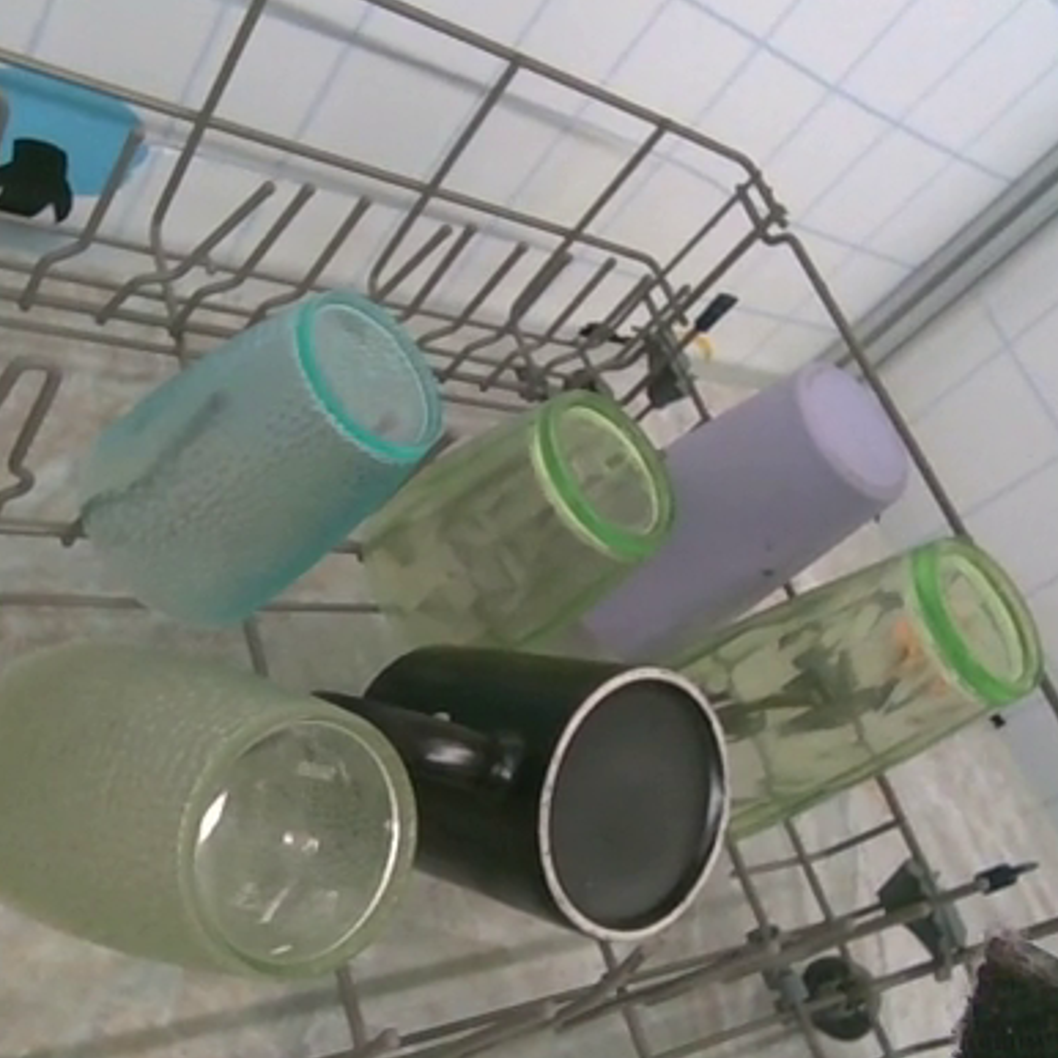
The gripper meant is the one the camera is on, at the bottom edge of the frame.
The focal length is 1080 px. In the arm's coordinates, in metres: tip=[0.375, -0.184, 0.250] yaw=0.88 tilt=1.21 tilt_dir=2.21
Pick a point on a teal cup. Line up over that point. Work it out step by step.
Teal cup: at (253, 456)
Where the gripper would land: below the image
Error right in the image ≈ 0.013 m
Error up in the image ≈ 0.190 m
Image right, in the arm's axes = (cos(yaw), sin(yaw)) = (cos(0.88), sin(0.88)) = (0.637, 0.771)
Image up, in the arm's axes = (-sin(yaw), cos(yaw)) = (-0.771, 0.637)
Move = error right · image right + error up · image up = 0.013 · (0.637, 0.771) + 0.190 · (-0.771, 0.637) = (-0.138, 0.131) m
Goal = tip + move = (0.375, -0.184) + (-0.138, 0.131) = (0.237, -0.053) m
Length of the move = √((-0.138)² + 0.131²) = 0.190 m
Lined up before the move (within 0.02 m)? 0.190 ≥ 0.02, so no
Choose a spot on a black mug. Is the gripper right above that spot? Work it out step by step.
Black mug: at (566, 782)
Where the gripper would land: below the image
Error right in the image ≈ 0.112 m
Error up in the image ≈ 0.115 m
Image right, in the arm's axes = (cos(yaw), sin(yaw)) = (cos(0.88), sin(0.88)) = (0.637, 0.771)
Image up, in the arm's axes = (-sin(yaw), cos(yaw)) = (-0.771, 0.637)
Move = error right · image right + error up · image up = 0.112 · (0.637, 0.771) + 0.115 · (-0.771, 0.637) = (-0.017, 0.160) m
Goal = tip + move = (0.375, -0.184) + (-0.017, 0.160) = (0.358, -0.024) m
Length of the move = √((-0.017)² + 0.160²) = 0.161 m
Lined up (within 0.02 m)? 0.161 ≥ 0.02, so no
